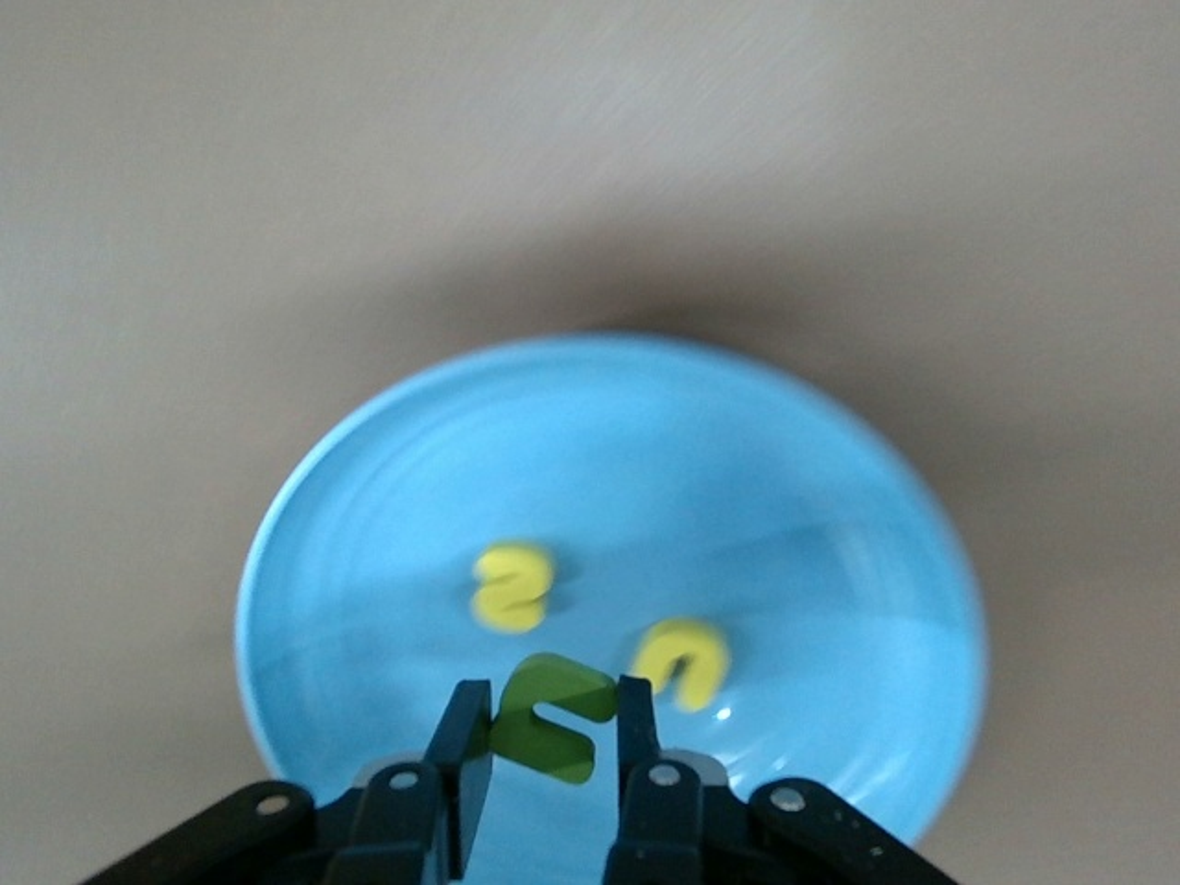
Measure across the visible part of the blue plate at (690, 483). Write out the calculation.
Actual span ≈ 18.1 cm
Edges: (249, 553), (976, 601)
Apparent span = √((976 − 249)² + (601 − 553)²) = 729 px
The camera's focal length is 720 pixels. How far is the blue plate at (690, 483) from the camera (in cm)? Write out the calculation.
Distance from the camera = focal length × actual span ÷ apparent span = 720 × 18.1 ÷ 729 = 17.9 cm
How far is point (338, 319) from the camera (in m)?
0.185
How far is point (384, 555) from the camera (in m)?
0.198
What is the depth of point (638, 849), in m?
0.092
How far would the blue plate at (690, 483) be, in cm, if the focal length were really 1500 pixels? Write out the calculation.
Distance from the camera = focal length × actual span ÷ apparent span = 1500 × 18.1 ÷ 729 = 37.2 cm
